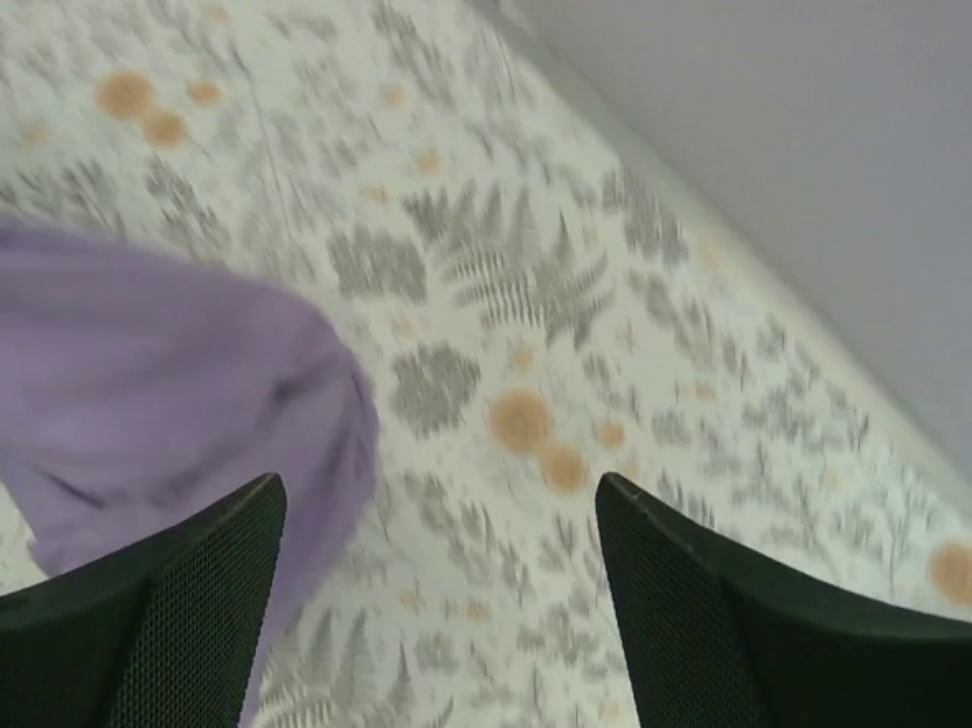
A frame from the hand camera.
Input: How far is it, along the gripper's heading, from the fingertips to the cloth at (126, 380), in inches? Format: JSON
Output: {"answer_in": 6.5}
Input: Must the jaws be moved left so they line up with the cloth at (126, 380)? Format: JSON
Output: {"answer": true}
